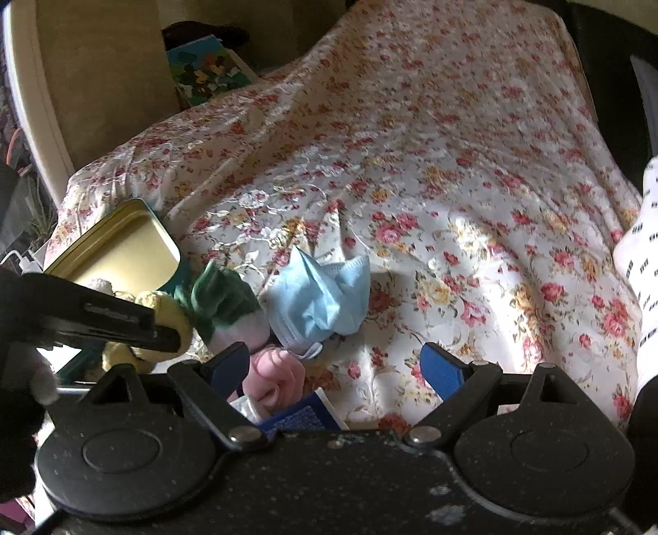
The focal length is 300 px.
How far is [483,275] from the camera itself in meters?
0.256

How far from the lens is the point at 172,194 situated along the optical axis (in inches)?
15.76

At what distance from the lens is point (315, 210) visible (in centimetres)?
35.5

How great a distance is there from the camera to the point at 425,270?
278 millimetres

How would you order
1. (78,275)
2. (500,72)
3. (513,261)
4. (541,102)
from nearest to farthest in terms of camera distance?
(513,261)
(78,275)
(541,102)
(500,72)

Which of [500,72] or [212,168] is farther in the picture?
[500,72]

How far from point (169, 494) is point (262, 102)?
59.4 centimetres

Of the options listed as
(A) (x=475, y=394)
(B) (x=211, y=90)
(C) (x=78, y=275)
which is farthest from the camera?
(B) (x=211, y=90)

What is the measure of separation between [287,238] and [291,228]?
0.017m

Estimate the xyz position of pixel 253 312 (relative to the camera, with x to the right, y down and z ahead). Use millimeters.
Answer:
(-64, 33, 227)

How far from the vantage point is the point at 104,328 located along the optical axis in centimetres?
11.7

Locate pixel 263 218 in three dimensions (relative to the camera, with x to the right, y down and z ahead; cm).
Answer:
(-9.0, -6.4, 36.6)

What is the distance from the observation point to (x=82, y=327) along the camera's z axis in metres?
0.107

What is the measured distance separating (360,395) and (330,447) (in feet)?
0.566

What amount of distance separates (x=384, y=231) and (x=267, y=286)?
0.133m

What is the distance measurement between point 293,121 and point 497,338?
19.16 inches

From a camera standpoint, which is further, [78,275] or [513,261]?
[78,275]

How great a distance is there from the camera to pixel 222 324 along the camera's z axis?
0.702 feet

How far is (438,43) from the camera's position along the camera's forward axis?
0.628 m

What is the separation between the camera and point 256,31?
0.931 m

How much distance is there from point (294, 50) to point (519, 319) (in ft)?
4.010

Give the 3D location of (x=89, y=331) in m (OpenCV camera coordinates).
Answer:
(-0.120, 0.030, 0.110)

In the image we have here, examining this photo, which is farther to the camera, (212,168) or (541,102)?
(541,102)
